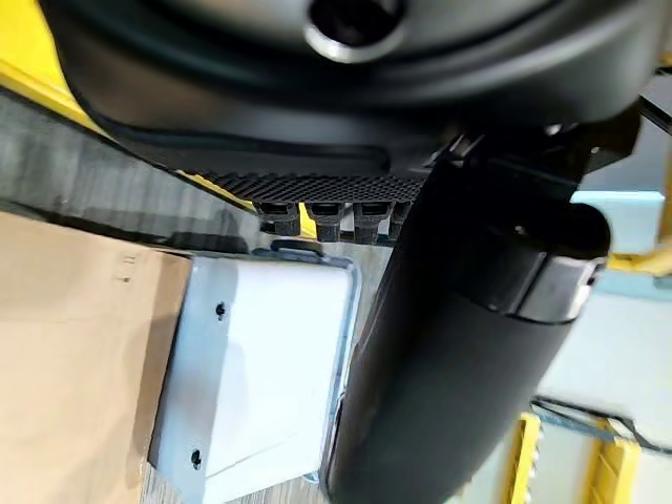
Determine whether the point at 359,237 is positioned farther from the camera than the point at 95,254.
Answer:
No.
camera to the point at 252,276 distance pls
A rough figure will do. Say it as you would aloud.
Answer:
Fifty-four centimetres.
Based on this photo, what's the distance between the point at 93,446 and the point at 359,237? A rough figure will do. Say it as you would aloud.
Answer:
Sixty centimetres.
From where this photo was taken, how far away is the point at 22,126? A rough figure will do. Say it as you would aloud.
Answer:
Fifty centimetres.
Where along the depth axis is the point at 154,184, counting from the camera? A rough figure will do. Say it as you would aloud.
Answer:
Seventy centimetres.
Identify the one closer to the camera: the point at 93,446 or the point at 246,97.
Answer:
The point at 246,97.
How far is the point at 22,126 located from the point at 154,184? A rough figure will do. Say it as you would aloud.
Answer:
Twenty-two centimetres.
